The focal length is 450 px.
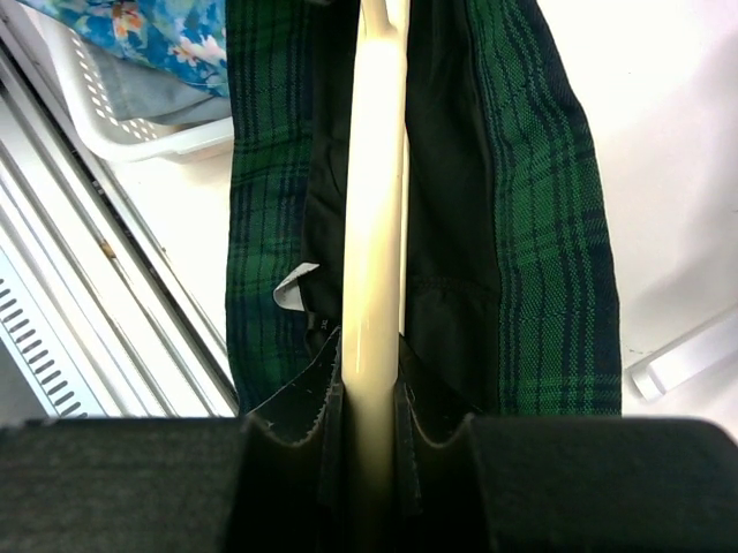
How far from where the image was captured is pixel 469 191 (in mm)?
191

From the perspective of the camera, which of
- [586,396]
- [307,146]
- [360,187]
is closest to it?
[360,187]

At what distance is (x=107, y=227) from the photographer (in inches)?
16.24

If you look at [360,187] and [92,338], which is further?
[92,338]

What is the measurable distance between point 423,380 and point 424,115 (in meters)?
0.149

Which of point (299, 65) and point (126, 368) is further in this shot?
point (126, 368)

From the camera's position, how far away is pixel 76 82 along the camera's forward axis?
0.325m

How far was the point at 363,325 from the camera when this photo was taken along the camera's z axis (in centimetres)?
9.5

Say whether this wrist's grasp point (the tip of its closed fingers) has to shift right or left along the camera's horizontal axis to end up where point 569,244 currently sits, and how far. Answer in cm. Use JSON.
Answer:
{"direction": "right", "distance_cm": 7.0}

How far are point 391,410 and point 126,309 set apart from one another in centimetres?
38.0

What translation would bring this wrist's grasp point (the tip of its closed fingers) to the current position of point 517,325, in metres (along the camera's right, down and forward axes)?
(0.055, -0.003, 0.019)

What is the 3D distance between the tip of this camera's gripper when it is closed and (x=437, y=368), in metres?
0.054

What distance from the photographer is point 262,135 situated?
235 mm

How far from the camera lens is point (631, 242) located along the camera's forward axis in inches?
17.57

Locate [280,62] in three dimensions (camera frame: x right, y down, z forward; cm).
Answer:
(-4.4, -10.3, 21.1)

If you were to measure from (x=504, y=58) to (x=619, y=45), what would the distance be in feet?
1.357

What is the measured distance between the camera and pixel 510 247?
0.564 feet

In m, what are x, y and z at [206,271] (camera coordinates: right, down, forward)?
(-0.153, -0.009, 0.415)

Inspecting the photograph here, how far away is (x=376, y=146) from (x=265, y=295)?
16.1 cm

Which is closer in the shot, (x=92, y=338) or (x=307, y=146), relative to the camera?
(x=307, y=146)

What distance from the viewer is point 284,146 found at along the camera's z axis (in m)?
0.244

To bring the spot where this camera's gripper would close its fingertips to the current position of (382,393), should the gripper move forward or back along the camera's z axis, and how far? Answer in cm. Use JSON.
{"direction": "back", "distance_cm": 5.4}

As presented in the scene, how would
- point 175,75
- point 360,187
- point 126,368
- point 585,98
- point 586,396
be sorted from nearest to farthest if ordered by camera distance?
1. point 360,187
2. point 586,396
3. point 175,75
4. point 126,368
5. point 585,98

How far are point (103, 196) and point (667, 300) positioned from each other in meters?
0.554

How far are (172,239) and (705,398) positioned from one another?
0.525m

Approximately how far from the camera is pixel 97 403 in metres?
0.388

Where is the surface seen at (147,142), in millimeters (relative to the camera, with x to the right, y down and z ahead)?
(-166, -102, 328)
